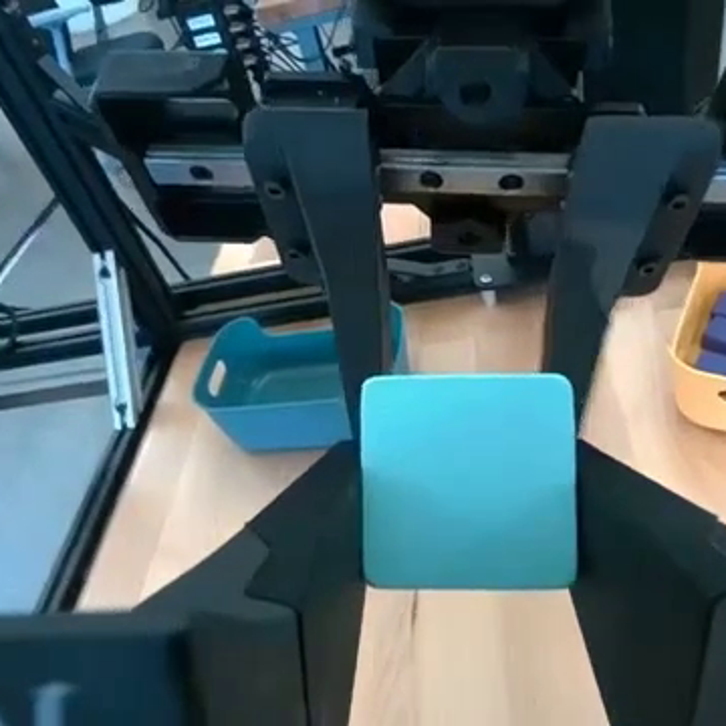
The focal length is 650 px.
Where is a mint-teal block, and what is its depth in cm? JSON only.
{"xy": [466, 434], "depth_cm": 9.4}
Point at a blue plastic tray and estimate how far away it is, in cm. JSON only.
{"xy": [265, 364], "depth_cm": 53.4}
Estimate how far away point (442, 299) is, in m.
0.574
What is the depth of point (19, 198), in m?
3.137
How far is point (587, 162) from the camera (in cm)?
13.8
